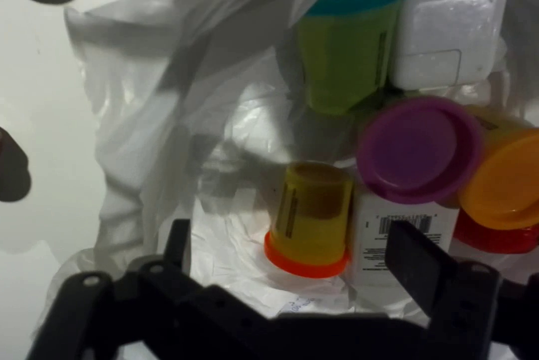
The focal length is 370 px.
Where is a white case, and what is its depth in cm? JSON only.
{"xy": [446, 45], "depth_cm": 16.3}
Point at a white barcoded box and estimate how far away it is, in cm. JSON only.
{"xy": [370, 240], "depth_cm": 21.1}
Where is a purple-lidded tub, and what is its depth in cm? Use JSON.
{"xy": [419, 150], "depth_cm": 16.3}
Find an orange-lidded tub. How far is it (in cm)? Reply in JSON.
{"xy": [506, 180], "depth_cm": 16.5}
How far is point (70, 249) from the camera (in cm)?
28.2
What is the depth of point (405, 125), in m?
0.159
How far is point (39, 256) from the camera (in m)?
0.289
